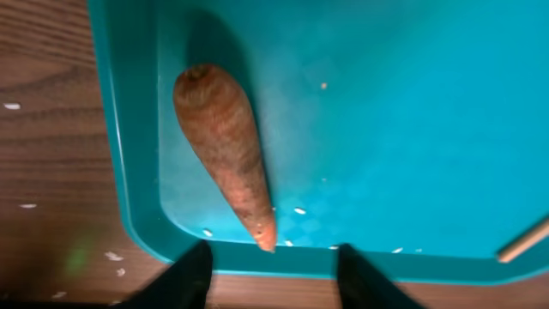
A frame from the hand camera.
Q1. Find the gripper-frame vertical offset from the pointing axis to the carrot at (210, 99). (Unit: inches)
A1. Up: 1.9 inches.

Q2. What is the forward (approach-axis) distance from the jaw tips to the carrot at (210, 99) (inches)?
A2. About 0.8 inches.

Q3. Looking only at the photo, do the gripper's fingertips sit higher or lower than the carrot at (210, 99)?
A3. Lower.

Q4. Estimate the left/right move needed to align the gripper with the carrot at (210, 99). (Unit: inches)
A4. Left: 0.8 inches.

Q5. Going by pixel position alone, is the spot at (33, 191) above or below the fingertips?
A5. Above.

